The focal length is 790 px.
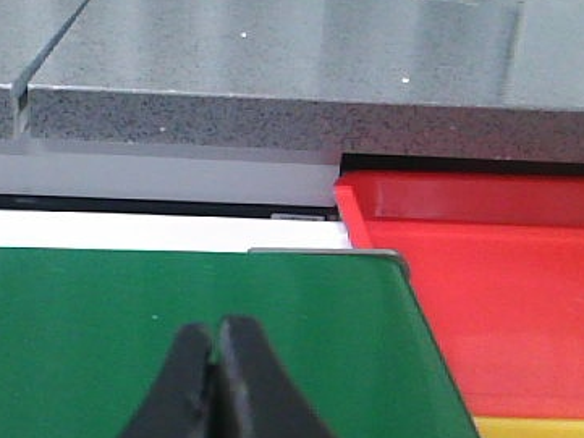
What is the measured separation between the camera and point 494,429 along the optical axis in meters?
0.360

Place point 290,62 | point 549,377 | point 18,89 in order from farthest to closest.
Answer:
point 290,62 > point 18,89 > point 549,377

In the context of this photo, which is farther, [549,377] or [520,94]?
[520,94]

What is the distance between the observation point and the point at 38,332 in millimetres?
320

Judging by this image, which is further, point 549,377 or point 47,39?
point 47,39

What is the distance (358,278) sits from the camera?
37.8 centimetres

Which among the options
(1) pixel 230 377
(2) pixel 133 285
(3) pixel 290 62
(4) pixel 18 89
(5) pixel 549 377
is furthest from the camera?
(3) pixel 290 62

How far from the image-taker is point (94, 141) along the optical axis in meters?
0.531

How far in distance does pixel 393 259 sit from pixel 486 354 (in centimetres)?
9.2

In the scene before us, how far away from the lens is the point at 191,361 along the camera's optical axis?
0.099m

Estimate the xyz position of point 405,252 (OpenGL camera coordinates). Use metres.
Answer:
(0.074, -0.022, -0.543)

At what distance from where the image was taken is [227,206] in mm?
583

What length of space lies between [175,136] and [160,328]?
228 millimetres

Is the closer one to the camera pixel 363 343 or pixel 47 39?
pixel 363 343

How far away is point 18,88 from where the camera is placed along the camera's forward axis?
0.515 metres

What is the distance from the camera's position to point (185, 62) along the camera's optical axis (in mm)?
585

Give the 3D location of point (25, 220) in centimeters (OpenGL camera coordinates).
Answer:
(-18.7, -0.2, -54.4)

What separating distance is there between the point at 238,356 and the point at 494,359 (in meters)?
0.369

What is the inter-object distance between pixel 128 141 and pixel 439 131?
210mm

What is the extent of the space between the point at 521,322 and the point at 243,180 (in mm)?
209

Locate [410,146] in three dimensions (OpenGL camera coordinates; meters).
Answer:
(0.079, 0.050, -0.549)

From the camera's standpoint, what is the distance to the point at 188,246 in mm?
530

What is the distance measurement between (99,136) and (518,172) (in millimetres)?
294
